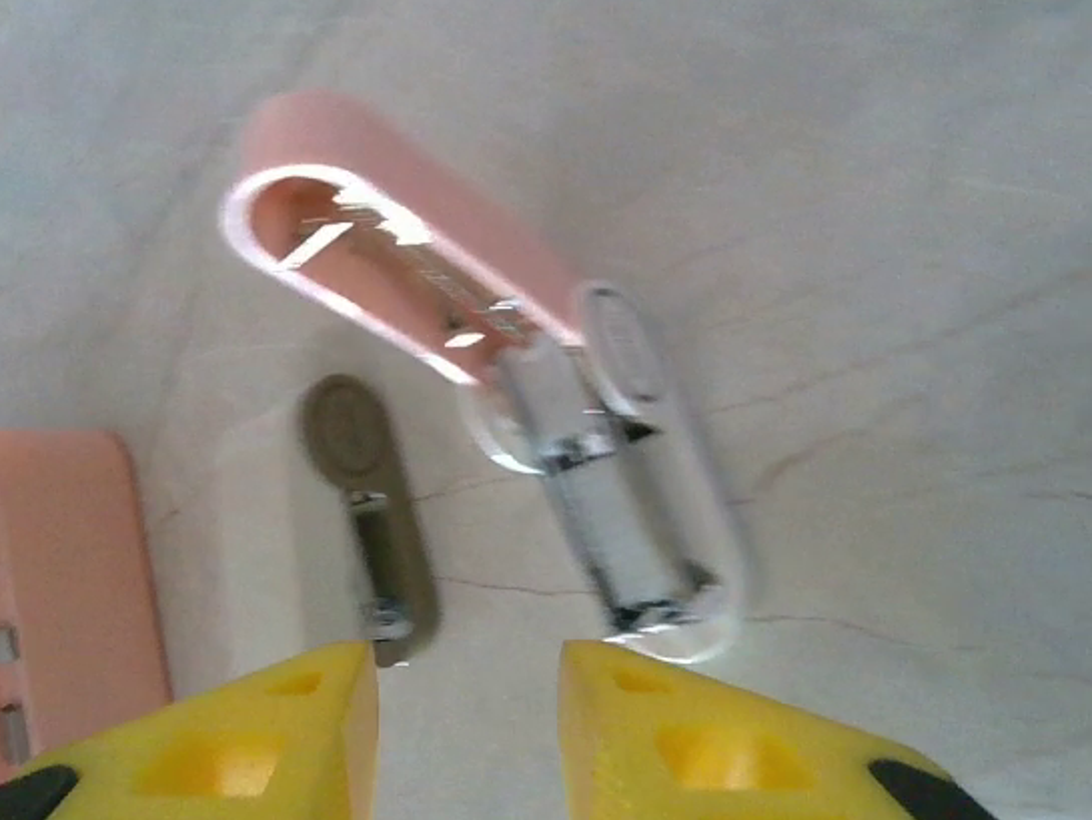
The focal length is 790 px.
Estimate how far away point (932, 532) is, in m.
0.119
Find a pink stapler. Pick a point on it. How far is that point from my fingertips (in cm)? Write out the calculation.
Where the fingertips would meet: pixel (464, 682), depth: about 9.3 cm
Pink stapler: pixel (343, 211), depth: about 10.3 cm
Forward = object depth - fingertip depth = 10.3 - 9.3 = 1.0 cm
Right of the fingertips: about -1.6 cm
Down from the fingertips: about -5.8 cm
Total distance = sqrt(forward^2 + right^2 + down^2) = sqrt(1.0^2 + (-1.6)^2 + (-5.8)^2) = 6.1 cm
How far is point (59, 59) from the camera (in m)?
0.254
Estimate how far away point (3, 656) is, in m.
0.299
